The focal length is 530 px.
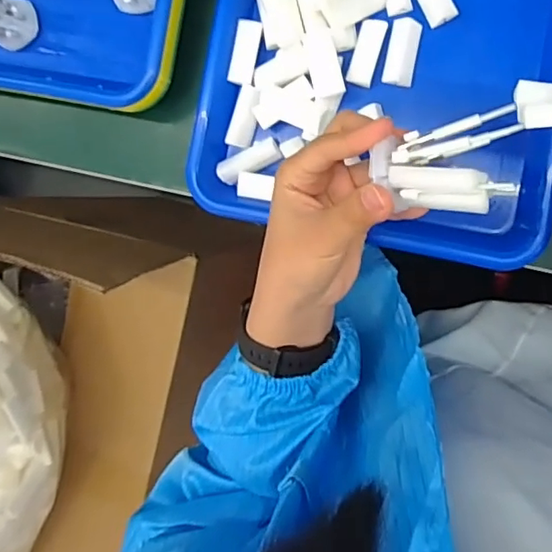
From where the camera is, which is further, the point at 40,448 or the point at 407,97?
the point at 40,448

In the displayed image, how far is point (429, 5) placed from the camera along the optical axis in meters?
0.33

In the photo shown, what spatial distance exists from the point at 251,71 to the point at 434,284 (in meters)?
0.28

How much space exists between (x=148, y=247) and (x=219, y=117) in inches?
12.57

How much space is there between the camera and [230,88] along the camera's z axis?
37.4 cm

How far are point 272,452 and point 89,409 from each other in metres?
0.44

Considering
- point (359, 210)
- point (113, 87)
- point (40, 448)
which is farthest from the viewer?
point (40, 448)

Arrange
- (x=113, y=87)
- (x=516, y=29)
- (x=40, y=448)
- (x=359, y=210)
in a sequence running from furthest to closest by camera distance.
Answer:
(x=40, y=448) → (x=113, y=87) → (x=516, y=29) → (x=359, y=210)

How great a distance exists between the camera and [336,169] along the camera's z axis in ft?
1.02

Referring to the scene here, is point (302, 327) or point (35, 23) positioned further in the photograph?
point (35, 23)

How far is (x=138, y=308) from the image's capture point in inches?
26.29

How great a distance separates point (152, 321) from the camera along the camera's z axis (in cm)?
66.7

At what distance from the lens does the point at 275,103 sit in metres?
0.35

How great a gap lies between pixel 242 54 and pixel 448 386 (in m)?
0.27

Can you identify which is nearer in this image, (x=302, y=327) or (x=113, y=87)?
(x=302, y=327)

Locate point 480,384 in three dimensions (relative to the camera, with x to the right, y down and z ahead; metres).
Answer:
(0.140, 0.070, 0.371)

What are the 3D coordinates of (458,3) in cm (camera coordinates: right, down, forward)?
(12.9, -19.1, 33.2)

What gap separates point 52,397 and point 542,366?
516mm

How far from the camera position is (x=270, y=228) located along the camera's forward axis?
0.32 metres

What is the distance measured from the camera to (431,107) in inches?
13.70

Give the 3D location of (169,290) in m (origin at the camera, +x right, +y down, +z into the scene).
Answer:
(-0.116, 0.009, 0.647)

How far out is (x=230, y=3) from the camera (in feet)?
1.17

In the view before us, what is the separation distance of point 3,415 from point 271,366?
14.90 inches
